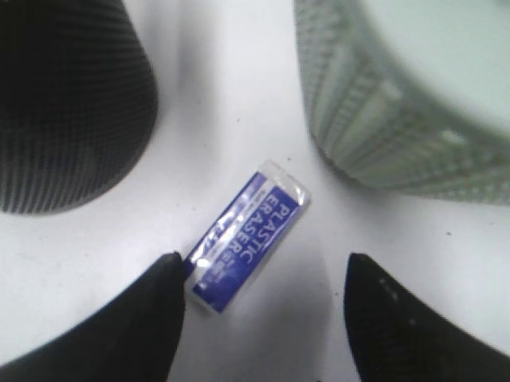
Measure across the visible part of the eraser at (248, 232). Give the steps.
True size ≈ 5.1 cm
Edge pixels: (196, 296), (293, 177)
Apparent size = sqrt((293 - 196)^2 + (296 - 177)^2) = 154 px
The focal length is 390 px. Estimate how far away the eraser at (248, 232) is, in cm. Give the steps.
Depth = focal length * true size / apparent size = 390 * 5.1 / 154 = 12.9 cm
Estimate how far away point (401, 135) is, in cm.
6.3
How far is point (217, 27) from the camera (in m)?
0.151
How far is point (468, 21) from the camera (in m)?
0.153
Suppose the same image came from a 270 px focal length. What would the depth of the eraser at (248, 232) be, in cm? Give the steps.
Depth = focal length * true size / apparent size = 270 * 5.1 / 154 = 8.9 cm
